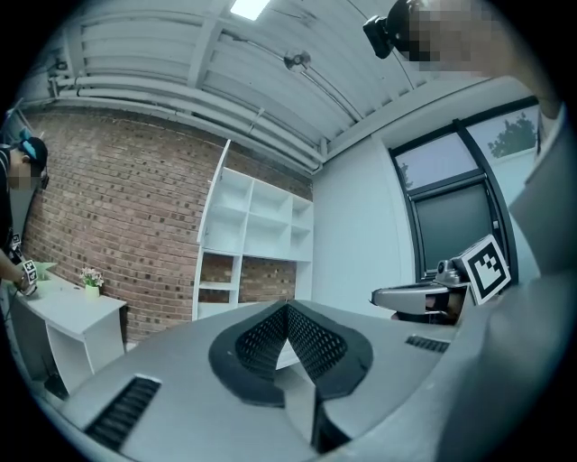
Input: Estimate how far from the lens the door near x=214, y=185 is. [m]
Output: roughly 0.642 m
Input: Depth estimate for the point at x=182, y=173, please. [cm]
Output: roughly 102.8 cm
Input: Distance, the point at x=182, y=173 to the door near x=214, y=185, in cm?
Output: roughly 77.3 cm
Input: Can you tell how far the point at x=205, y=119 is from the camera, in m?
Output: roughly 1.067 m
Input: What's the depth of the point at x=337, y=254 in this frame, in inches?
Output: roughly 56.1 in
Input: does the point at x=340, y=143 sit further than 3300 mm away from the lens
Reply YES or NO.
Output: NO
